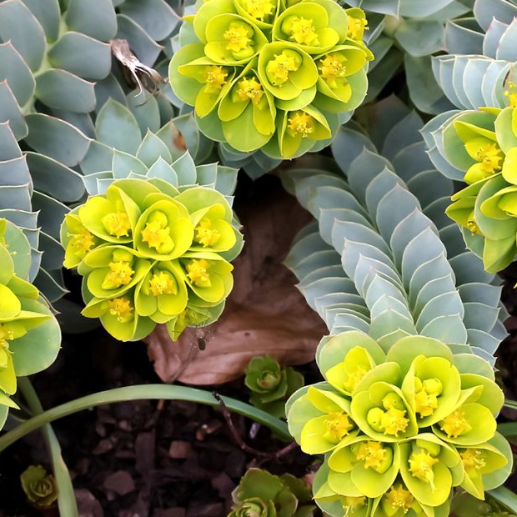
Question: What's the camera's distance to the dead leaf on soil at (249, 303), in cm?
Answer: 44.7

